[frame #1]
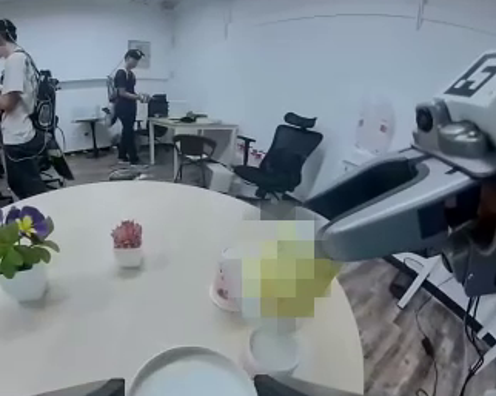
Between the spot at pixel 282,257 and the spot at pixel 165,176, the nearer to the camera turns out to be the spot at pixel 282,257.
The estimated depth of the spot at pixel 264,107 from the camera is 3.079 m.
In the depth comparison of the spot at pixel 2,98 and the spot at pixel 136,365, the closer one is the spot at pixel 136,365.
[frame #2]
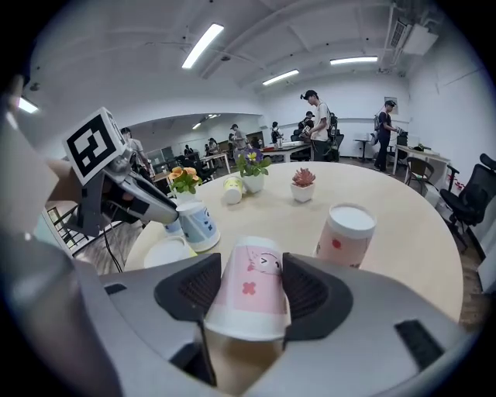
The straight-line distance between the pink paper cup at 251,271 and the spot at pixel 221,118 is 6.014 m.
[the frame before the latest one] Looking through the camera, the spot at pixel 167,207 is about 0.619 m away.
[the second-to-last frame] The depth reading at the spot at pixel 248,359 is 0.175 m.
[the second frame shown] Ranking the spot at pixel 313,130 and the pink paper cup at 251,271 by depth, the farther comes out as the spot at pixel 313,130.
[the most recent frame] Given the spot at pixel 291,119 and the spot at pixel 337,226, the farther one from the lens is the spot at pixel 291,119.
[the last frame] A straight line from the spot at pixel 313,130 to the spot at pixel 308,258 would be 2.231 m long.
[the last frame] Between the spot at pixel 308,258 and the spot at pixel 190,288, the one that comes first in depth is the spot at pixel 190,288.
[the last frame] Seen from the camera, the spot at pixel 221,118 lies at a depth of 4.686 m.
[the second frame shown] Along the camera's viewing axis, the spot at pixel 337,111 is 2.931 m out.
